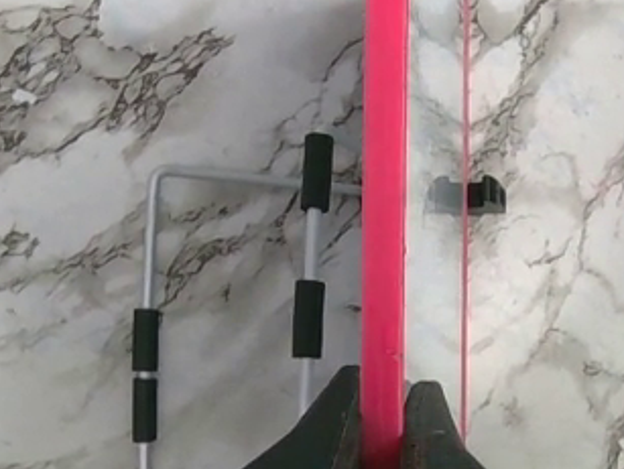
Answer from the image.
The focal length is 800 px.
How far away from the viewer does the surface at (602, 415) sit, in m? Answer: Maybe 0.437 m.
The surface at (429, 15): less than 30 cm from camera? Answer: No.
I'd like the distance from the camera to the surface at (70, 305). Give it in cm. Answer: Its depth is about 33.4 cm.
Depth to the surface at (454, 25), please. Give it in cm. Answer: I'd estimate 42.0 cm.
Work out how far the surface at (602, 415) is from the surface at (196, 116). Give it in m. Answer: My estimate is 0.277 m.
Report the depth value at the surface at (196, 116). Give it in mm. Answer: 361 mm from the camera.
